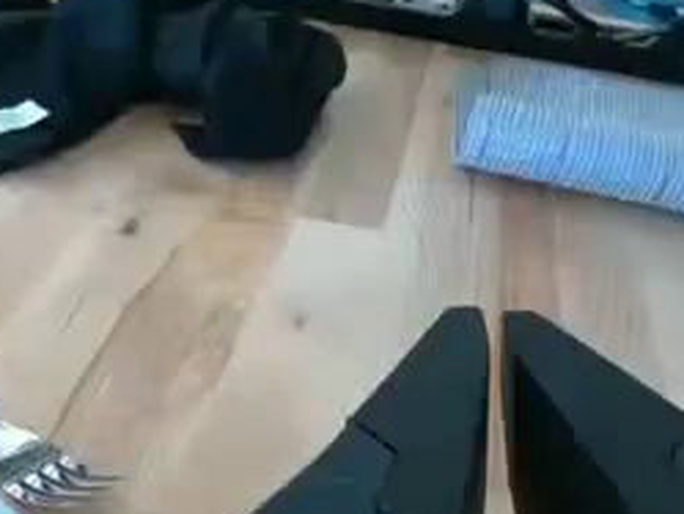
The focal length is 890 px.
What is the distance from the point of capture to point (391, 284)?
406mm

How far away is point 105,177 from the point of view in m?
0.46

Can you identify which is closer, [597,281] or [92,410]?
[92,410]

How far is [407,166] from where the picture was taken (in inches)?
20.18

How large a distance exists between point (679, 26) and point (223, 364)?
0.51m

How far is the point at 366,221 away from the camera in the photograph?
1.478 ft

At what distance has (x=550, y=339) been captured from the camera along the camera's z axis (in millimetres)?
95

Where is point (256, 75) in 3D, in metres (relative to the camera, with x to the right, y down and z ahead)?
(-0.046, -0.100, 0.489)

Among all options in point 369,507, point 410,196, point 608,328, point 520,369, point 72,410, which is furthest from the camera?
point 410,196

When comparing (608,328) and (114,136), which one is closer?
(608,328)

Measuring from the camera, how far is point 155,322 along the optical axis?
1.199 feet

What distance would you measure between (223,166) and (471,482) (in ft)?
1.42

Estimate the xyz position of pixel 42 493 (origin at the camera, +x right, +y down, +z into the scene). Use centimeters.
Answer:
(-9.2, 7.2, 28.6)

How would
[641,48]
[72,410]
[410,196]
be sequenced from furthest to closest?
[641,48] → [410,196] → [72,410]

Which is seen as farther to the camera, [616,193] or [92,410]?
[616,193]

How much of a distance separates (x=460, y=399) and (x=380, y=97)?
53.1 cm

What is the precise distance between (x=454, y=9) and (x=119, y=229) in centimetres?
39.4

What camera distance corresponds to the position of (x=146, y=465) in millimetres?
301

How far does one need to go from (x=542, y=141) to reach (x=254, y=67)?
0.545ft

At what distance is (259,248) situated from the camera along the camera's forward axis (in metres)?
0.42

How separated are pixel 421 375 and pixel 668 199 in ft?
1.45

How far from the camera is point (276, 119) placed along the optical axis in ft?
1.61

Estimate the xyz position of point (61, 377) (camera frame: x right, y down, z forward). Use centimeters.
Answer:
(-10.0, 4.3, 33.2)
